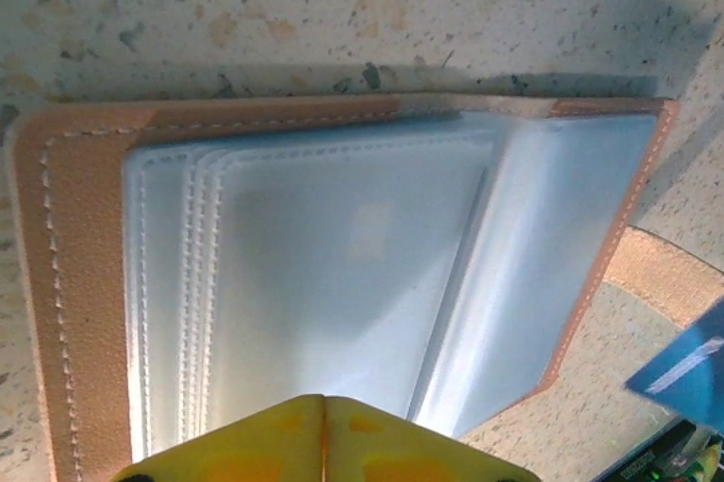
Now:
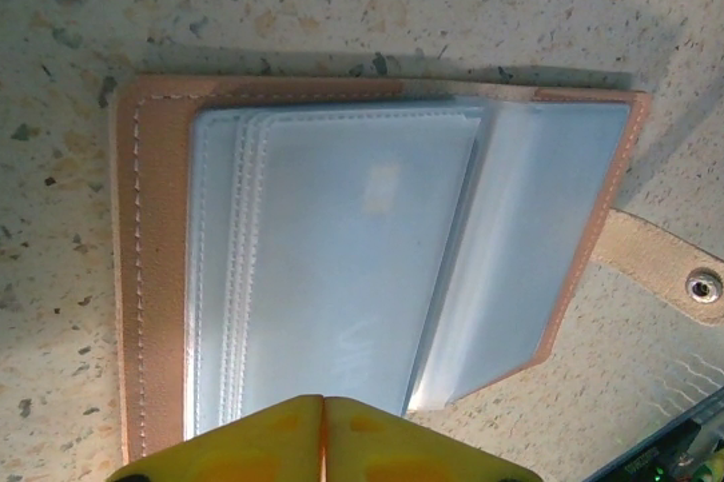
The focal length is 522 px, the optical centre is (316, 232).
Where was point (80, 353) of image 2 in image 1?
[0, 437]
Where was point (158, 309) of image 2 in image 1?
[95, 384]
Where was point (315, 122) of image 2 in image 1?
[288, 157]
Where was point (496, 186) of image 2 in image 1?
[506, 215]
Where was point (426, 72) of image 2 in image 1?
[427, 84]
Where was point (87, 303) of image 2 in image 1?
[3, 382]
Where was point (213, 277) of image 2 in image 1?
[162, 345]
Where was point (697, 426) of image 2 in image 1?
[693, 427]
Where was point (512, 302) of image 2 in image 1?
[518, 335]
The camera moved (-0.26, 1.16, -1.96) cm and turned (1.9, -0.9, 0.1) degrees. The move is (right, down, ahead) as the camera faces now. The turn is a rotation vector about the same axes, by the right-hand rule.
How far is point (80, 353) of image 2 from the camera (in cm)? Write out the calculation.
Same point in image 1: (0, 437)
Lens distortion: small
With the camera's turn undone = (0, 437) rotated by (-1.9, 0.9, -0.1) degrees = (7, 456)
Parallax in y = 456 - 353 = 103 px
Pixels from centre = 456 - 232 = 224 px
Depth = (focal length × move down - pixels from centre × move ahead) / parallax = (522 × 1.16 - 224 × (-1.96)) / 103 = (605.52 - (-439.04)) / 103 = 1044.56 / 103 = 10.1 cm
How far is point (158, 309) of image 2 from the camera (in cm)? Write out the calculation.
Same point in image 1: (95, 384)
Lens distortion: small
With the camera's turn undone = (95, 384) rotated by (-1.9, 0.9, -0.1) degrees = (103, 402)
Parallax in y = 402 - 309 = 93 px
Pixels from centre = 402 - 232 = 170 px
Depth = (focal length × move down - pixels from centre × move ahead) / parallax = (522 × 1.16 - 170 × (-1.96)) / 93 = (605.52 - (-333.2)) / 93 = 938.72 / 93 = 10.1 cm
